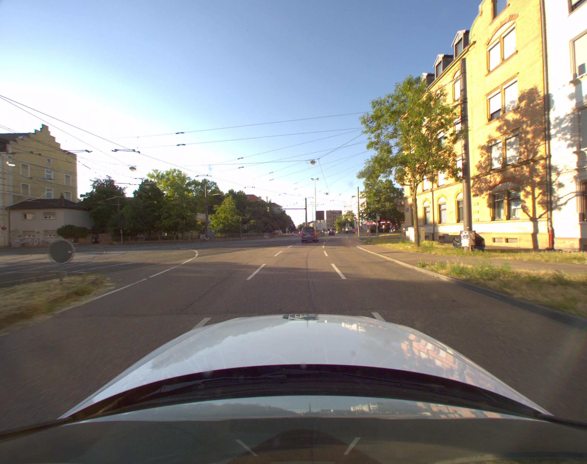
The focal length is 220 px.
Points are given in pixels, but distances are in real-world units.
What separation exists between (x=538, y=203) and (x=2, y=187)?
225 ft

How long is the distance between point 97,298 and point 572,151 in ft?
66.5

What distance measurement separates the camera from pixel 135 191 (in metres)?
39.6

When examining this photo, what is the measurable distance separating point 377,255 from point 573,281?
735cm

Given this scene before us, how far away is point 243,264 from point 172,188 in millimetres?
66079

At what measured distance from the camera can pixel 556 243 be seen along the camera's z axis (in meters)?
11.9

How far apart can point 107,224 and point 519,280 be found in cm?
4771

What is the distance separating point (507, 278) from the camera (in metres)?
5.26

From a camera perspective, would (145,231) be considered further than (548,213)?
Yes

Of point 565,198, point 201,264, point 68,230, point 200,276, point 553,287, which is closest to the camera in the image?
point 553,287

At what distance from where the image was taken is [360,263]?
9476mm

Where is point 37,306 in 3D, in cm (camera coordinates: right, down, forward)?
(-513, 148, 432)

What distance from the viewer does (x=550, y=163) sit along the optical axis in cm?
1214

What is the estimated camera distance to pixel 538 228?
1269 centimetres

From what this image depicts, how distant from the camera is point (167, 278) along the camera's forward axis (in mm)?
7190

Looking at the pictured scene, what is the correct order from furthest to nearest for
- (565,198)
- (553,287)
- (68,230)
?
1. (68,230)
2. (565,198)
3. (553,287)

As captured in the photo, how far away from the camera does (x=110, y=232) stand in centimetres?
3856

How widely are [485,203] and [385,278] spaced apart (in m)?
14.9

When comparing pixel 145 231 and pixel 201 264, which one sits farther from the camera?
pixel 145 231

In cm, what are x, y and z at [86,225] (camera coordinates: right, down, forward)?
(-4004, -94, 4171)

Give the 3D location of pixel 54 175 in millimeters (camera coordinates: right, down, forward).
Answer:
(-49250, -11038, 44441)

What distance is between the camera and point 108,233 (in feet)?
129

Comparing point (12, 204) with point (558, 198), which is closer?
point (558, 198)
